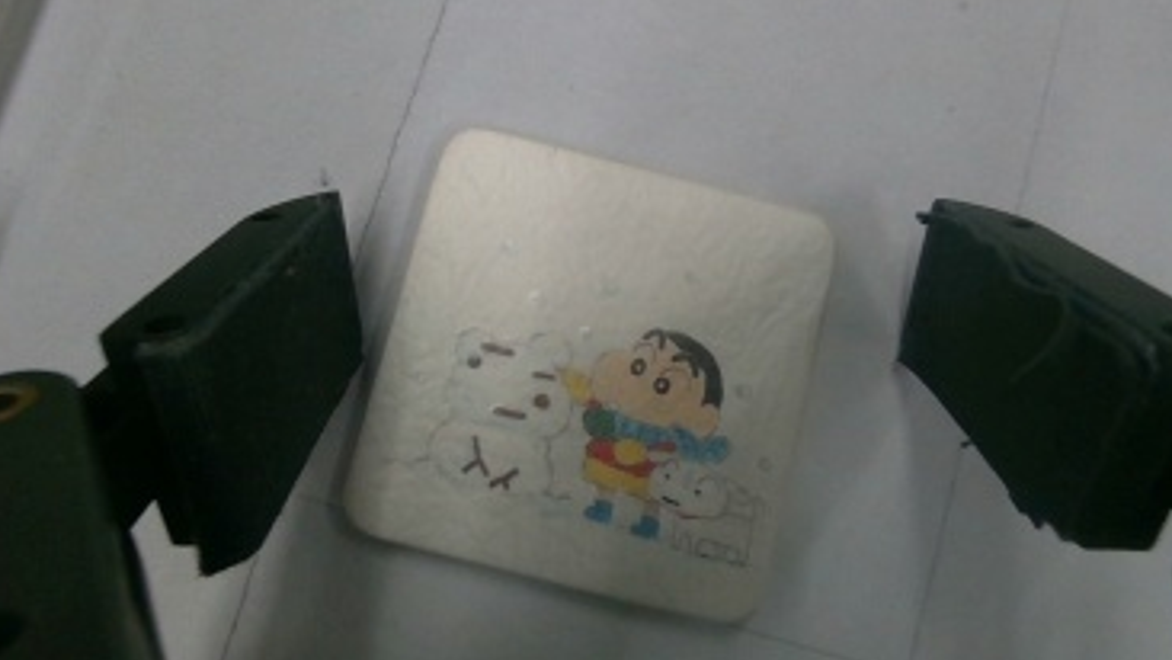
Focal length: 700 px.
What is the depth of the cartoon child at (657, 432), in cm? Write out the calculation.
Physical span: about 1.8 cm
Edge pixels: (590, 442), (720, 424)
Apparent span = sqrt((720 - 590)^2 + (442 - 424)^2) = 131 px
Depth = focal length * physical span / apparent span = 700 * 1.8 / 131 = 9.6 cm
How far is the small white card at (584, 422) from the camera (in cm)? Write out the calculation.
Physical span: about 5.7 cm
Edge pixels: (544, 579), (647, 176)
Apparent span = sqrt((647 - 544)^2 + (579 - 176)^2) = 416 px
Depth = focal length * physical span / apparent span = 700 * 5.7 / 416 = 9.6 cm
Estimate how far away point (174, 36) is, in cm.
10.2
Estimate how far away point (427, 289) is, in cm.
9.5
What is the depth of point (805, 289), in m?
0.10
